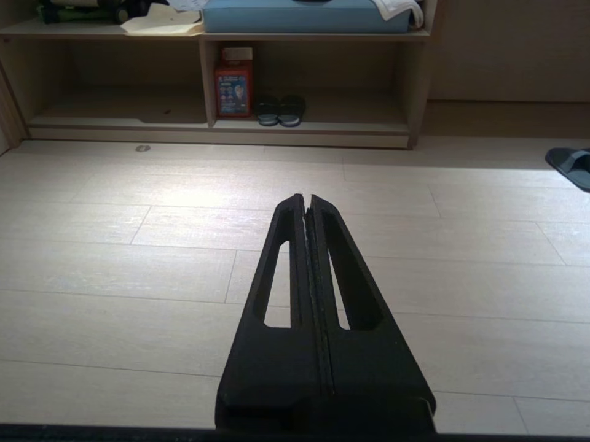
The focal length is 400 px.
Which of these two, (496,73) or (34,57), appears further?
(496,73)

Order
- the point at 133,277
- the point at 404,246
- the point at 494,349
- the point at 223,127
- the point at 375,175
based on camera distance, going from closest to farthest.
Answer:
the point at 494,349 → the point at 133,277 → the point at 404,246 → the point at 375,175 → the point at 223,127

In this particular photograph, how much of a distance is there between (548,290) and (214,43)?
1.380 m

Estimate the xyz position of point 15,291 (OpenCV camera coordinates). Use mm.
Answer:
(-728, 183, 990)

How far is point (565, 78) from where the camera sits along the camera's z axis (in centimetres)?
195.0

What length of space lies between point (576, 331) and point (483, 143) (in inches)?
37.14

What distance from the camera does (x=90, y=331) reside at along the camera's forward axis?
899mm

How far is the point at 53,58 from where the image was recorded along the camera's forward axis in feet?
5.783

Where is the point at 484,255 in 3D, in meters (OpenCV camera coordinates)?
(0.529, 0.097, 1.144)

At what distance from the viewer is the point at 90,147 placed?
63.43 inches

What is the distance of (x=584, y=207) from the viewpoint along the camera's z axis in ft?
4.385

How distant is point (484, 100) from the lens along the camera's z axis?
2027mm

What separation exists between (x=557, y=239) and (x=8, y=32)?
6.509 ft

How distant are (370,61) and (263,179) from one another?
88.7 cm

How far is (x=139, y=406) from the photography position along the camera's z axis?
76.5 centimetres

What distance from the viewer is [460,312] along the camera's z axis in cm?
97.6

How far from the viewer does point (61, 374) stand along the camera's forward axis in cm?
81.4

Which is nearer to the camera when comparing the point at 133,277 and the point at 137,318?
the point at 137,318

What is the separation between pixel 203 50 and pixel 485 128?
1.239m

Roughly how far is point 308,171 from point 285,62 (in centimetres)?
71.8

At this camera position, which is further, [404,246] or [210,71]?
[210,71]

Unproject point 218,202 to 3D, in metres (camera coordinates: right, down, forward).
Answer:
(-0.254, -0.062, 1.316)

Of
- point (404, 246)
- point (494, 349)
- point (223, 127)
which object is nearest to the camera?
point (494, 349)
